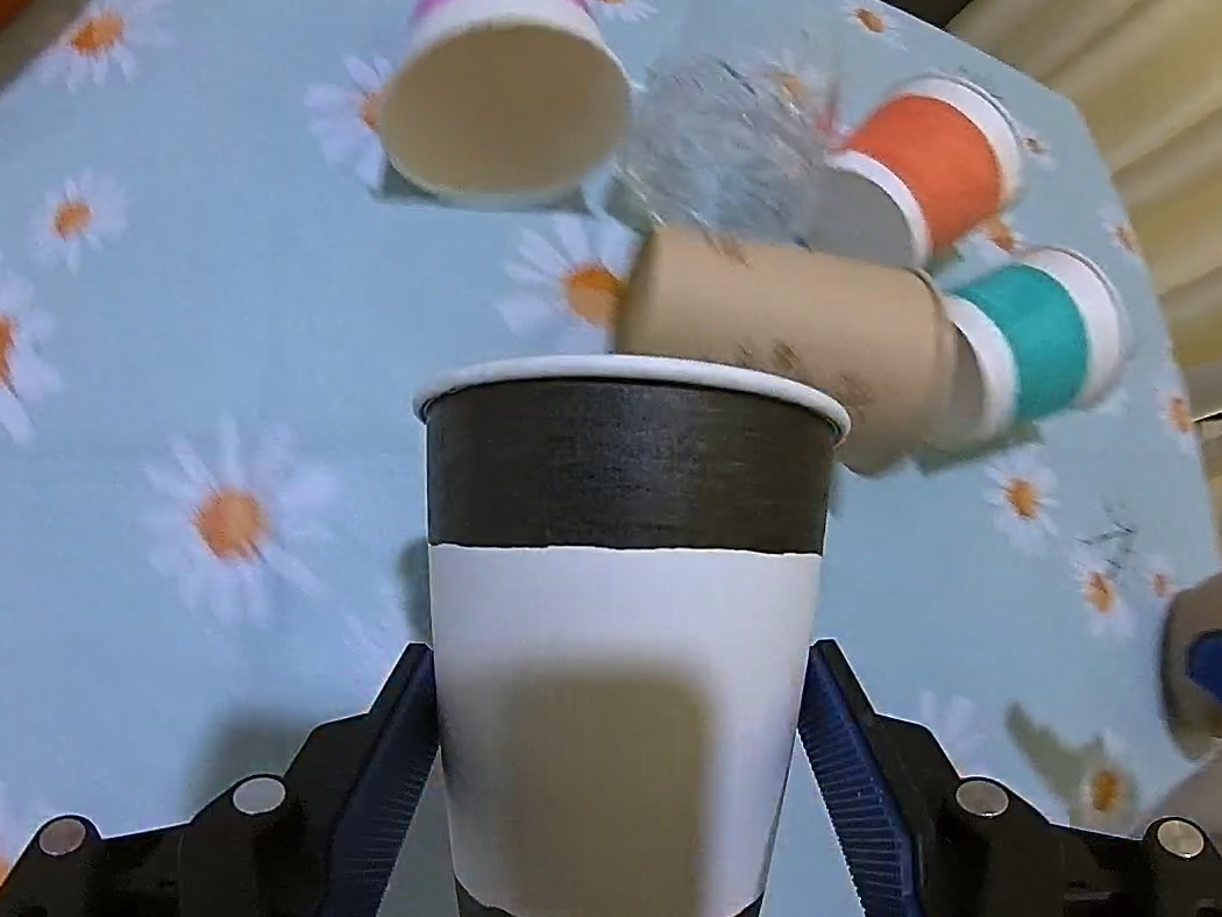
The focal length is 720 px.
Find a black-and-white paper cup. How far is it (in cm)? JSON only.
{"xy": [625, 514], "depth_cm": 9.2}
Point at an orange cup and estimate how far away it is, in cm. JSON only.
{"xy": [936, 157], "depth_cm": 24.0}
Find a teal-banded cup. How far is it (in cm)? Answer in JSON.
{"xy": [1039, 331], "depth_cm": 23.4}
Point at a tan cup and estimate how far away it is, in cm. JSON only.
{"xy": [852, 331], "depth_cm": 19.2}
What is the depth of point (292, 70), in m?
0.211
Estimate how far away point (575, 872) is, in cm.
9.1
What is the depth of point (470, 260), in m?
0.220
